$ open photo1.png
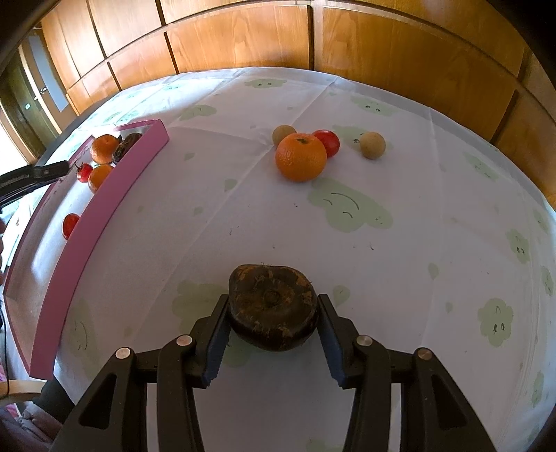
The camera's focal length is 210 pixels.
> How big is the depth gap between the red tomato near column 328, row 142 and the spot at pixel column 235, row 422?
7.3 cm
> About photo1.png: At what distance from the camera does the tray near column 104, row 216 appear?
15.0 cm
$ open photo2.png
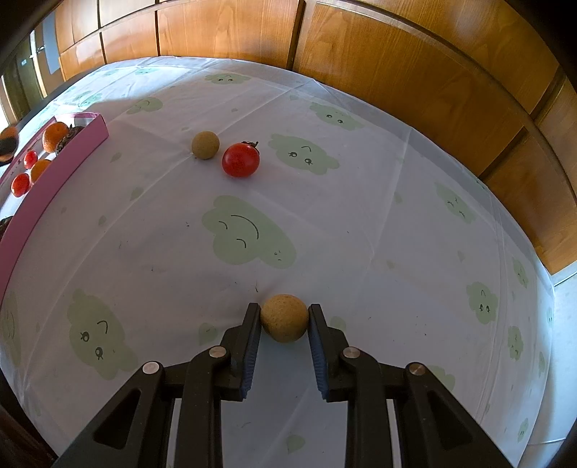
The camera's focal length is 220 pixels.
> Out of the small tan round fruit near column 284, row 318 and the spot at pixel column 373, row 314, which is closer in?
The small tan round fruit near column 284, row 318
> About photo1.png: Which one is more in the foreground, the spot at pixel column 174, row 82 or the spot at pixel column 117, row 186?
The spot at pixel column 117, row 186
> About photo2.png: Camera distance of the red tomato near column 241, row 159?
14.8 cm
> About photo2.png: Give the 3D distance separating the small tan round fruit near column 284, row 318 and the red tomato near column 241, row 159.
11.3 cm
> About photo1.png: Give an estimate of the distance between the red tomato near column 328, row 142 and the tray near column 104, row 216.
21.0 cm
